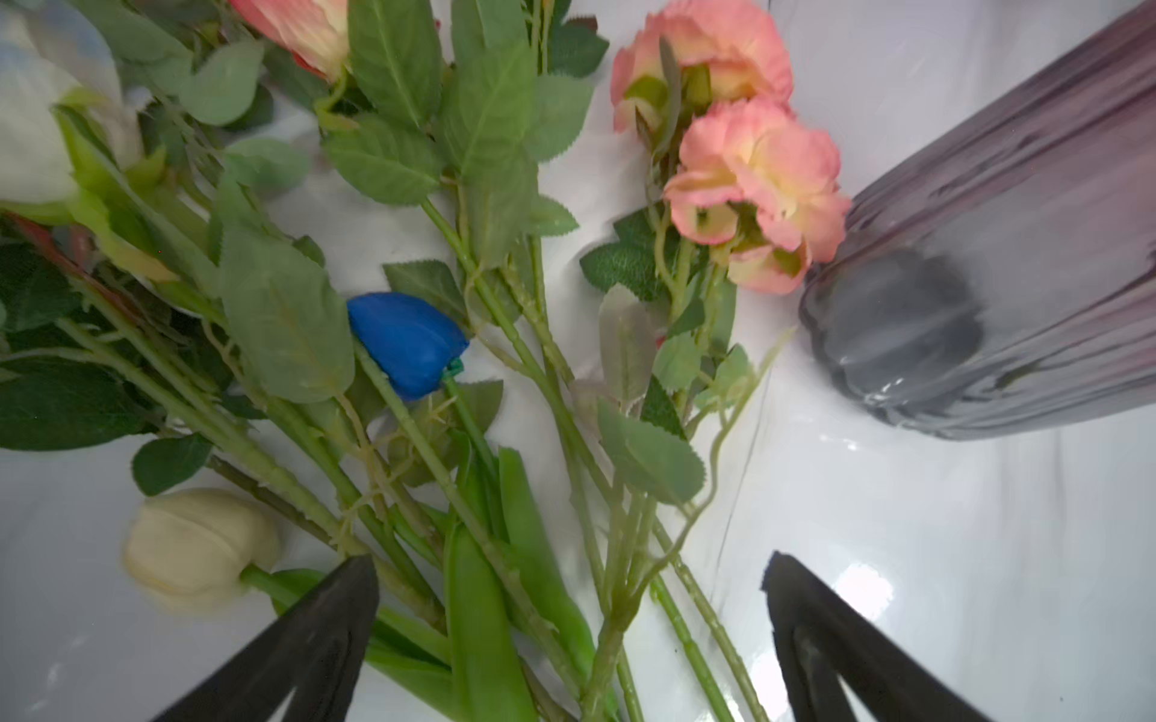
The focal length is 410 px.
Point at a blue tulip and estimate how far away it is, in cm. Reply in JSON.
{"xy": [411, 337], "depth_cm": 14.6}
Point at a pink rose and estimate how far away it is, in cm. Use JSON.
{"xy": [720, 33], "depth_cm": 14.1}
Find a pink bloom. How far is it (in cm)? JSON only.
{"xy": [307, 26], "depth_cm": 14.1}
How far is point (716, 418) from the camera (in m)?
0.173
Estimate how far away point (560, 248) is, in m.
0.190
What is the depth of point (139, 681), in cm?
14.4
